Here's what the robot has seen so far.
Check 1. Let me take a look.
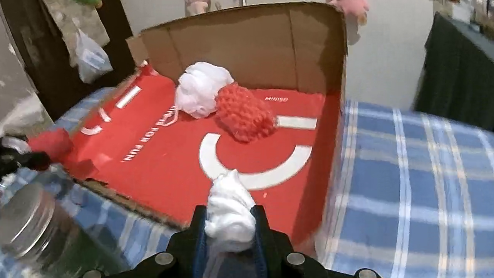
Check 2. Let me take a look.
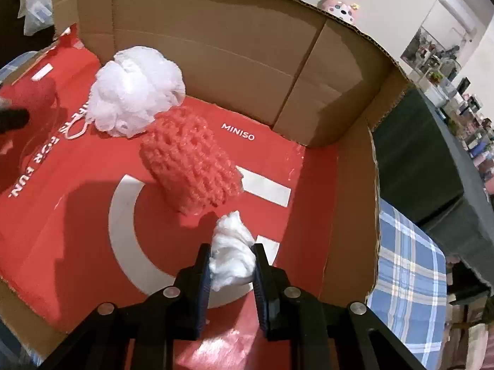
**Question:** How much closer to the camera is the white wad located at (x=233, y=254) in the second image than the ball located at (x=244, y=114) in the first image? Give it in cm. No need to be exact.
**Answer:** 17 cm

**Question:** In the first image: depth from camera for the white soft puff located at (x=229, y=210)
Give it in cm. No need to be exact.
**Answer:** 11 cm

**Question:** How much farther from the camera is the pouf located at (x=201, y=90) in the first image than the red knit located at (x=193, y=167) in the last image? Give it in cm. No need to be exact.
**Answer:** 19 cm

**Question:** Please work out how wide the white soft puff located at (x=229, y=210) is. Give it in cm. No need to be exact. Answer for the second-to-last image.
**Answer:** 2 cm

